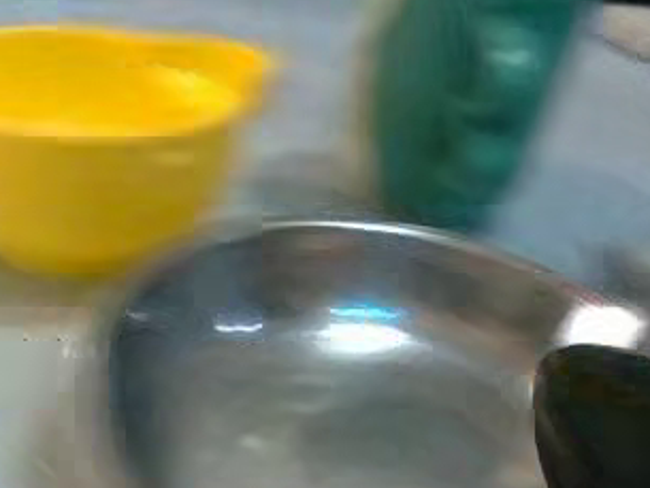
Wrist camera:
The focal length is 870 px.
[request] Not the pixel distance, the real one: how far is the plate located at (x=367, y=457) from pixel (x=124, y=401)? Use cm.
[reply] Roughly 6.8 centimeters.
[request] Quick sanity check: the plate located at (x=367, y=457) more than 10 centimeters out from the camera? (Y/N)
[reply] Y
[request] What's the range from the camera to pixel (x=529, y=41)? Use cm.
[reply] Somewhere near 28.7 centimeters.
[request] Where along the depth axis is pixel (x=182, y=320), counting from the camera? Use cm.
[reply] Depth: 22.5 centimeters.
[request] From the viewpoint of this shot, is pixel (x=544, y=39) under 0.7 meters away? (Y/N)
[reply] Y
